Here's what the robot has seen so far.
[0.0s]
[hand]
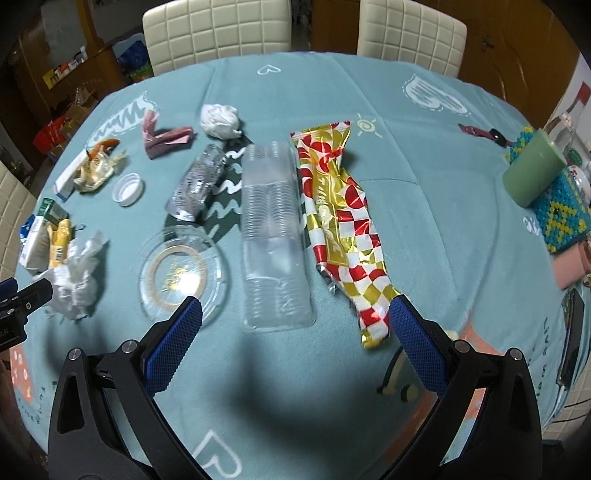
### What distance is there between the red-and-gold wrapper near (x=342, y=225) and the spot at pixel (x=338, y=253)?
2.6 cm

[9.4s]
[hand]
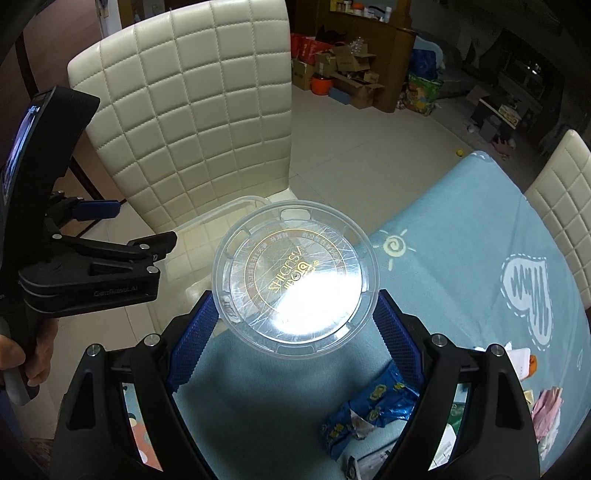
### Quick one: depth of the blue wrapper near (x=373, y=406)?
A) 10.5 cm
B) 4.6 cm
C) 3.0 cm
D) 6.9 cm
A

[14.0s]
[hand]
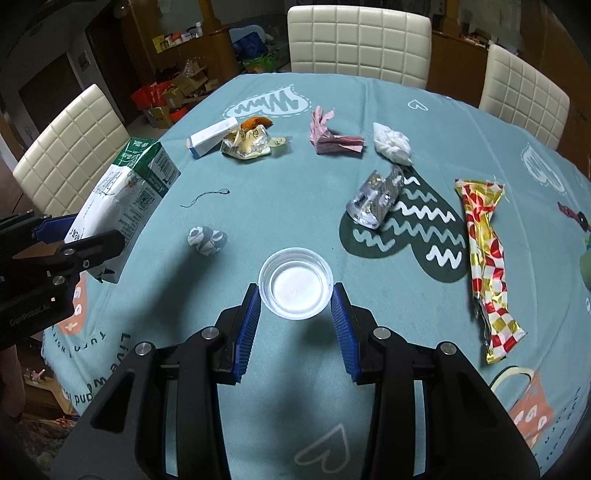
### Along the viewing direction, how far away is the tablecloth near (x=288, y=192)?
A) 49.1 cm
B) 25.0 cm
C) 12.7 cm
B

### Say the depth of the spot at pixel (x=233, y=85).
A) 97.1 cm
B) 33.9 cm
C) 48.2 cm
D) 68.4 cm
C

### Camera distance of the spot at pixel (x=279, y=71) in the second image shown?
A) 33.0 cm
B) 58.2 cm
A

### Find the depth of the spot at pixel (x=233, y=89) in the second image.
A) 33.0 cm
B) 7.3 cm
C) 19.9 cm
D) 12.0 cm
A

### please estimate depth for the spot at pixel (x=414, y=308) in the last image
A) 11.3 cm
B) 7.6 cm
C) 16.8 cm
C

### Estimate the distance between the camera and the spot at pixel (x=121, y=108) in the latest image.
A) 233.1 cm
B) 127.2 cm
A

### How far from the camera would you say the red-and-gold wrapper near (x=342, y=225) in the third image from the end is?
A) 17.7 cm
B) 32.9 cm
A

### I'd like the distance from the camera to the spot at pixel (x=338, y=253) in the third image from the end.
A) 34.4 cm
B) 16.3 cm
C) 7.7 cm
B

